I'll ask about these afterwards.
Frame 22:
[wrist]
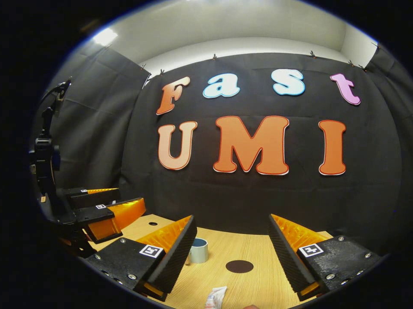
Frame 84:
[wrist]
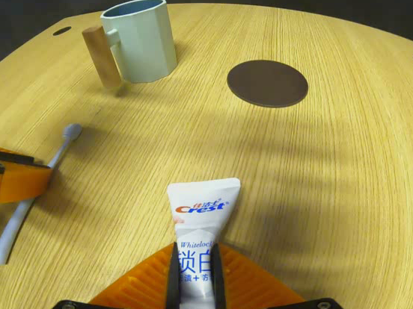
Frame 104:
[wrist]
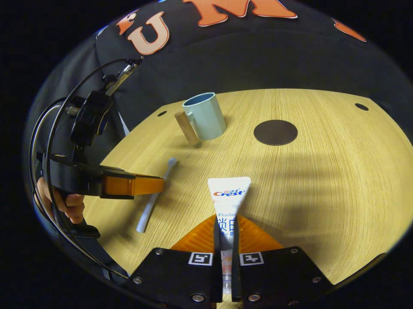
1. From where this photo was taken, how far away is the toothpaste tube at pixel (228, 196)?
147 mm
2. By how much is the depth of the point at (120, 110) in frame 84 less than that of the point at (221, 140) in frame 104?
55 mm
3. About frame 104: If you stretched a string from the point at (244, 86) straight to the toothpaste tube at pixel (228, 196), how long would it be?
550 mm
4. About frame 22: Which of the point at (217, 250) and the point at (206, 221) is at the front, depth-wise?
The point at (217, 250)
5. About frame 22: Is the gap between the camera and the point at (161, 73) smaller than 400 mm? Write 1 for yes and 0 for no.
0
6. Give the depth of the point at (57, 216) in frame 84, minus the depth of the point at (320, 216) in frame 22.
-258 mm
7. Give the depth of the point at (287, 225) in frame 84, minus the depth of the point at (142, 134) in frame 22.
-761 mm
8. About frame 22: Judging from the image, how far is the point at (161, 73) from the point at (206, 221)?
1394 mm
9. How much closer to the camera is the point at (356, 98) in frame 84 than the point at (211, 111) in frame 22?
502 mm
